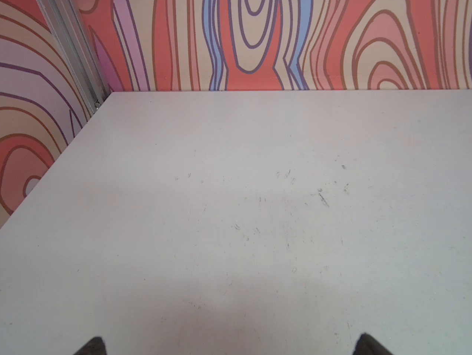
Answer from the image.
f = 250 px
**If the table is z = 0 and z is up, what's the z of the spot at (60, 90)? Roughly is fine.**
It's 21 mm up.

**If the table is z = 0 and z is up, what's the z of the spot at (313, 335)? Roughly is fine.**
It's 0 mm up.

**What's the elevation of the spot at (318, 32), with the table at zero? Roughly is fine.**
It's 57 mm up.

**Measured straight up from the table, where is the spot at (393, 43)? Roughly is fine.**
Its height is 40 mm.

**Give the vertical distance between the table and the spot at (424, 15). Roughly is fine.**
It's 70 mm up.

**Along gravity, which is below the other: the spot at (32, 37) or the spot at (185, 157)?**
It's the spot at (185, 157).

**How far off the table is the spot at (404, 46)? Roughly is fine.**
It's 37 mm up.

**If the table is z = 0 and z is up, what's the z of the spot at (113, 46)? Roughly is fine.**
Its height is 51 mm.

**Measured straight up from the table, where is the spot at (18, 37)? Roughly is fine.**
Its height is 92 mm.

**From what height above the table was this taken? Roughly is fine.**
The camera is at 177 mm.

